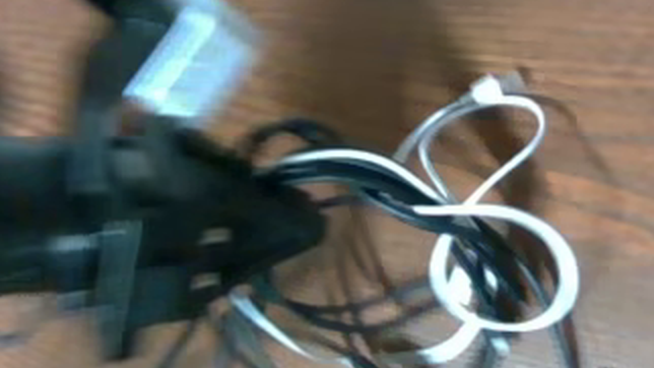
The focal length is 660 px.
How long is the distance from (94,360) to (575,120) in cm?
35.3

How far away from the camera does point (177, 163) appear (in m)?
0.24

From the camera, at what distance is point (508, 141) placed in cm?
33.0

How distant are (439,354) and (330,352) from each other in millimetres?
67

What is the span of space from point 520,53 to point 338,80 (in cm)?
11.1

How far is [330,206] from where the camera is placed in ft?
1.26

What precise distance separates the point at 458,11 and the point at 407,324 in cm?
17.1

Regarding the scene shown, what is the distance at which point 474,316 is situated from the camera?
31.5cm

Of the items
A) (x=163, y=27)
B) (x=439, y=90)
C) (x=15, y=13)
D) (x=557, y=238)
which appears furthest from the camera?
(x=15, y=13)

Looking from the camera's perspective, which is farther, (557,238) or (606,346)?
(557,238)

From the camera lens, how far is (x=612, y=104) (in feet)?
1.00

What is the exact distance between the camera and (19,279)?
23.3cm

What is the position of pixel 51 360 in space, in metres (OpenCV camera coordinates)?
(-0.190, 0.126, 0.494)

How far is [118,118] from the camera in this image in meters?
0.23

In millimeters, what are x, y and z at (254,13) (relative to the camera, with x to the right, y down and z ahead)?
(-43, -107, 442)

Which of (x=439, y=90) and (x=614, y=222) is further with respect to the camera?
(x=439, y=90)

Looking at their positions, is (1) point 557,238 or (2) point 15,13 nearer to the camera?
(1) point 557,238

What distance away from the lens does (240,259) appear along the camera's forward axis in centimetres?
27.8

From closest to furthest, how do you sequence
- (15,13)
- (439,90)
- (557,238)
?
(557,238)
(439,90)
(15,13)

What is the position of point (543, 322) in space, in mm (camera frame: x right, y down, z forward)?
(105, 67, 303)

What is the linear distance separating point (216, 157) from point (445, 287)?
0.13 m

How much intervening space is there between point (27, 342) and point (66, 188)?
32.1 centimetres

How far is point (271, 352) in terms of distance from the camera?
39.0 centimetres
